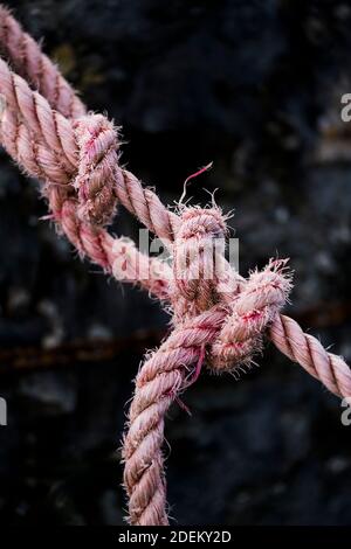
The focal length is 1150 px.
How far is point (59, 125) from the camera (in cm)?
61.5
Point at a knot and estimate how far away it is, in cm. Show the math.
Pixel: (221, 293)
Edge pixels: (190, 208), (248, 367)
Size in the image = sqrt((248 - 190)^2 + (367 - 208)^2) = 169 px
True size: about 8.5 cm
Depth = focal length * true size / size in the image = 1150 * 8.5 / 169 = 57.8 cm
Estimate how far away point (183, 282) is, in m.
0.580
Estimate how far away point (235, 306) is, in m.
0.571
